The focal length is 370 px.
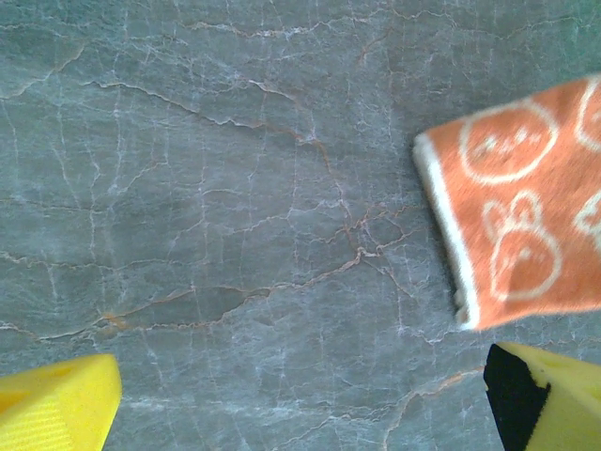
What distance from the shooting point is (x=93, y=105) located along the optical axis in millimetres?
151

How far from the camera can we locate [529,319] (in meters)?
0.253

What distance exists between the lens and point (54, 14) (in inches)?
5.69

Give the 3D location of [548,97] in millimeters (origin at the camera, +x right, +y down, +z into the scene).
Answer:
(128, -65, 185)

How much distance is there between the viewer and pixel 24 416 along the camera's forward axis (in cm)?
6.5

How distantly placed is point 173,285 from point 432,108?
0.172 m

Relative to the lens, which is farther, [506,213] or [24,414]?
[506,213]

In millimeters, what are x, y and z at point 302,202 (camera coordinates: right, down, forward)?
(3, -12, 187)

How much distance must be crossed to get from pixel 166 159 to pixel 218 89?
4.0 centimetres

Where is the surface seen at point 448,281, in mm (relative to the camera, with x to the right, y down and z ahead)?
(93, 34, 225)

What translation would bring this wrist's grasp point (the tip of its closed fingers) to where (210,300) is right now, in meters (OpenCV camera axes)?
(-0.041, 0.000, 0.078)

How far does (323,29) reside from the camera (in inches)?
7.38

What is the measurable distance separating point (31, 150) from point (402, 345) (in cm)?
20.5

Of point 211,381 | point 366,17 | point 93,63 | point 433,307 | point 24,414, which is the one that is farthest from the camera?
point 433,307

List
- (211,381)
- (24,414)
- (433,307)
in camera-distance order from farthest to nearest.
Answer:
(433,307), (211,381), (24,414)

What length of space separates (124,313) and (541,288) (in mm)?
225

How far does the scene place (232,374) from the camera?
0.177 m

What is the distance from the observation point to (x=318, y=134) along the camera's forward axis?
0.619 feet

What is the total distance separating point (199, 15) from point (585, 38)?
0.273 m

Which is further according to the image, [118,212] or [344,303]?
[344,303]

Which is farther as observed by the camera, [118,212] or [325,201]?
[325,201]

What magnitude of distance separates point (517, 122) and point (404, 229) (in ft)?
0.258

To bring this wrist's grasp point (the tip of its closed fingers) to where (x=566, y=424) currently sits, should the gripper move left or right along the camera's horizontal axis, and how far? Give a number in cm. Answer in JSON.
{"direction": "right", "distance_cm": 4.8}

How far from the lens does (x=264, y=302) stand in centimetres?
18.2

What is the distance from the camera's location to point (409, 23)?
207 millimetres

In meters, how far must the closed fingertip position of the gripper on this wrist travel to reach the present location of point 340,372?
0.116

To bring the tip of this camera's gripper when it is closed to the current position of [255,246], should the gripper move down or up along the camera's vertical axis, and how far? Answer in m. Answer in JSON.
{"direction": "up", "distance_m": 0.025}
